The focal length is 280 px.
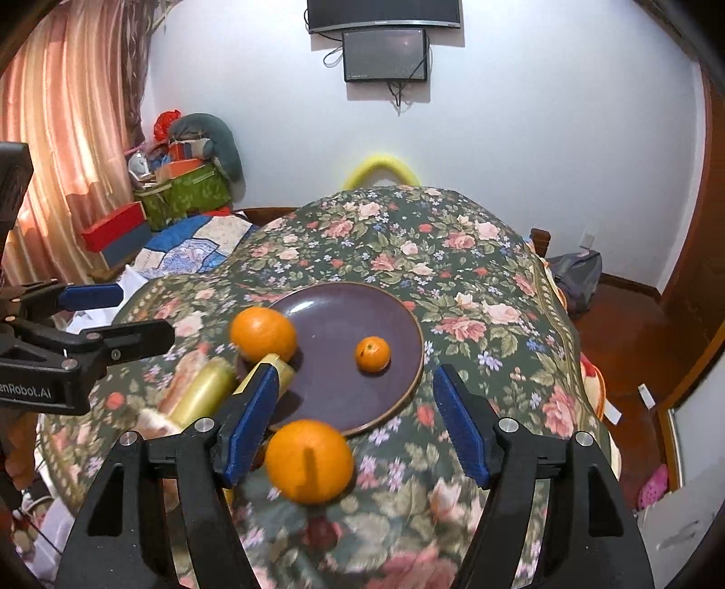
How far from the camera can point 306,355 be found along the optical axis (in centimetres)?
28.9

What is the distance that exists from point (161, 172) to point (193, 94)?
0.625 m

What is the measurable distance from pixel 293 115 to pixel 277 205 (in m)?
0.571

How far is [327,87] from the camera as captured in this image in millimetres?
1117

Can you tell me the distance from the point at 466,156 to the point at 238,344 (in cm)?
137.1

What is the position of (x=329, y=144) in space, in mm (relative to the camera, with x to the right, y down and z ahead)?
(-133, -824, 1321)

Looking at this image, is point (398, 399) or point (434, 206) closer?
point (398, 399)

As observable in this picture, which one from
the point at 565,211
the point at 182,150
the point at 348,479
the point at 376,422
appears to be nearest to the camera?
the point at 348,479

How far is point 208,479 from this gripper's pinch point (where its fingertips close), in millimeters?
87

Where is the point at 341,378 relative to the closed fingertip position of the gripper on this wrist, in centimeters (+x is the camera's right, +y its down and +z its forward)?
(-1.3, 3.9, 13.3)

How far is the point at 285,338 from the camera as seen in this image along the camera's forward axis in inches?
9.95

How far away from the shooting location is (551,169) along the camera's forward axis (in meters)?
1.053

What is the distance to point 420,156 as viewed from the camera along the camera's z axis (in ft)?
4.084

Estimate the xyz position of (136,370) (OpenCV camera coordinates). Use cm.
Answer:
(-25.9, 8.3, 25.2)

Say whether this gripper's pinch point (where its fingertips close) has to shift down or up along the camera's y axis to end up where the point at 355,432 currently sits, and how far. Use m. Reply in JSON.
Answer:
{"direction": "down", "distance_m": 0.069}

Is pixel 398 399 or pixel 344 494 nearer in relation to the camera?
pixel 344 494

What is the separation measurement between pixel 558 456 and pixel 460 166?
4.745 feet

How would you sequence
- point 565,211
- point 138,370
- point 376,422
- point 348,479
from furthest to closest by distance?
point 565,211, point 138,370, point 376,422, point 348,479

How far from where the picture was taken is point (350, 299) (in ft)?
1.080

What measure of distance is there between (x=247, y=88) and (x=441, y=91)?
1056 mm

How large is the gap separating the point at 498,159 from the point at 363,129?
698 millimetres

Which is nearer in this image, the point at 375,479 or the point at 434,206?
the point at 375,479

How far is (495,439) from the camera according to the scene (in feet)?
0.219

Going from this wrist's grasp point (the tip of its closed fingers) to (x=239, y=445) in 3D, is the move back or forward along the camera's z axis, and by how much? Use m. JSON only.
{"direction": "back", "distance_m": 0.064}

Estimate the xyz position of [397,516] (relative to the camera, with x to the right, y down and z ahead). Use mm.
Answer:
(30, 154, 155)

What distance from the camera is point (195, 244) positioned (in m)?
0.881

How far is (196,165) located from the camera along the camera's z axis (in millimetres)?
1301
